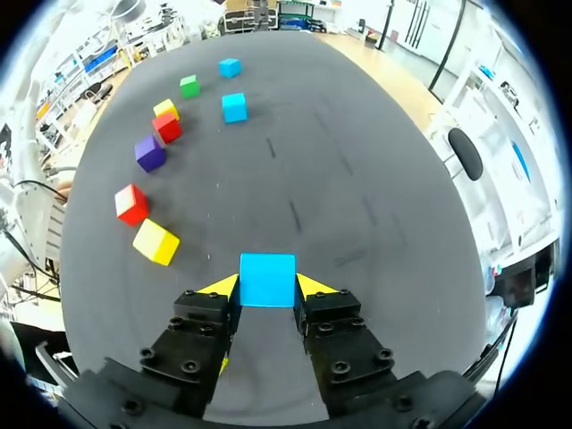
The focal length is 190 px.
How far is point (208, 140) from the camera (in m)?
0.225
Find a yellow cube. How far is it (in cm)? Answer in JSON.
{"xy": [154, 240], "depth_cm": 14.0}
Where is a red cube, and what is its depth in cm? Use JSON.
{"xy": [131, 207], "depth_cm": 15.5}
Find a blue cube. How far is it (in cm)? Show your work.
Location: (266, 276)
Edges: (239, 280), (294, 280)
Size in the image = 294 − 239 = 55 px
Actual size ≈ 2.8 cm
Depth = focal length × actual size / size in the image = 190 × 2.8 / 55 = 9.7 cm
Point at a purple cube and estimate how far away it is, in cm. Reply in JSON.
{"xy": [149, 154], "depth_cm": 18.5}
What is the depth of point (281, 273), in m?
0.094
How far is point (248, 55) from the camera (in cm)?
34.5
